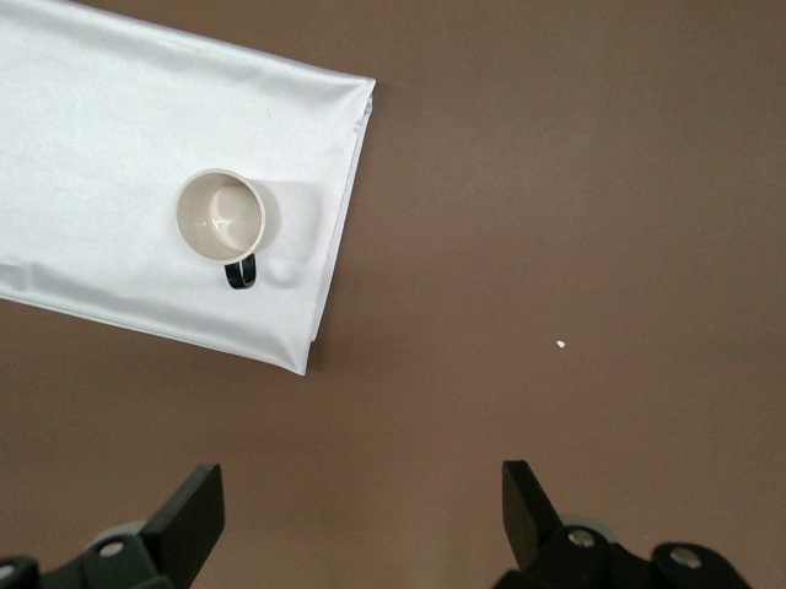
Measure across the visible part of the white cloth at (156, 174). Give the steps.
Real size ≈ 35.0 cm
Edge pixels: (118, 326), (193, 34)
Size in pixels = sqrt((193 - 118)^2 + (326 - 34)^2) = 301 px
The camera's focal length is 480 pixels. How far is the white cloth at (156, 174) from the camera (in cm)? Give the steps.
Distance from the camera = focal length * real size / size in pixels = 480 * 35.0 / 301 = 55.8 cm
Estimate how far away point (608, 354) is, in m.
0.583
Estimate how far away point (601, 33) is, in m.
0.525
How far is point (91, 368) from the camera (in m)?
0.591
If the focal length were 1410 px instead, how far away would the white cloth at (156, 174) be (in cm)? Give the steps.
Distance from the camera = focal length * real size / size in pixels = 1410 * 35.0 / 301 = 164.0 cm
